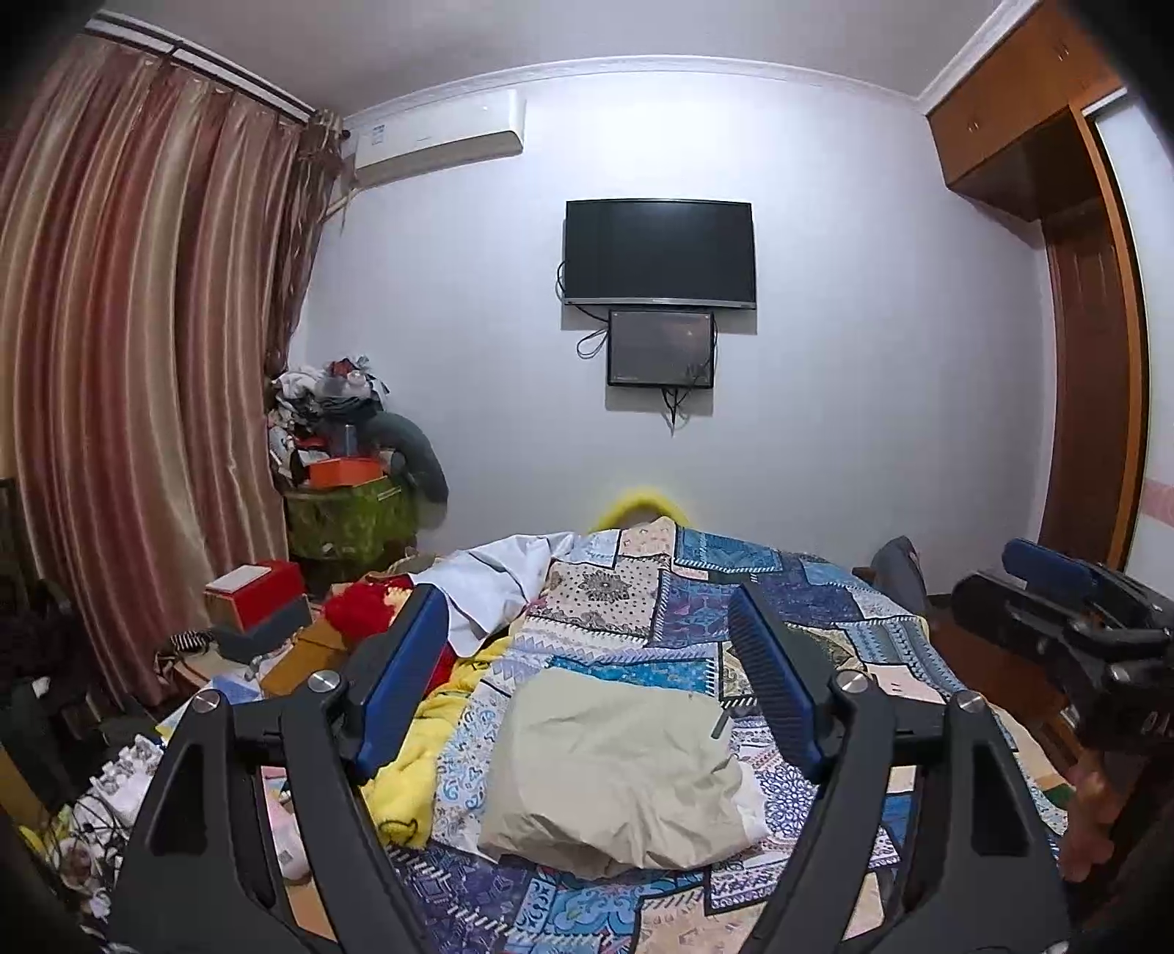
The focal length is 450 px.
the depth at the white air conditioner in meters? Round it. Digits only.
1.6

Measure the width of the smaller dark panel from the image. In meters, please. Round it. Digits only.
0.4

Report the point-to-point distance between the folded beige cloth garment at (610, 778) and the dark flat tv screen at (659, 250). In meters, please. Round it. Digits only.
1.7

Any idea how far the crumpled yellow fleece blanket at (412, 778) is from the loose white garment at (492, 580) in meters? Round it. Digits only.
0.6

